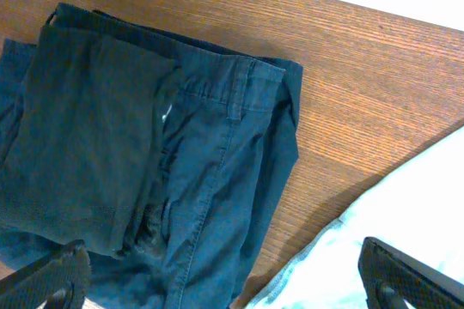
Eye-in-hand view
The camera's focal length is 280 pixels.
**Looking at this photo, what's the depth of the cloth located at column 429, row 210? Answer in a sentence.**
Along the camera's viewing axis, the cloth located at column 429, row 210 is 0.237m out.

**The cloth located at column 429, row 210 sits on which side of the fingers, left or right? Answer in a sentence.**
The cloth located at column 429, row 210 lies to the gripper's right.

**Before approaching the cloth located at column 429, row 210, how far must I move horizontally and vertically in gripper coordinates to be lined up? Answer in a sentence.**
Aligning the claw with the cloth located at column 429, row 210 in the gripper's frame takes 0.173m right and 0.075m down.

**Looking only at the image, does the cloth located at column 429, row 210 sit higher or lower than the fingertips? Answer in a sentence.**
The cloth located at column 429, row 210 is higher in the image.

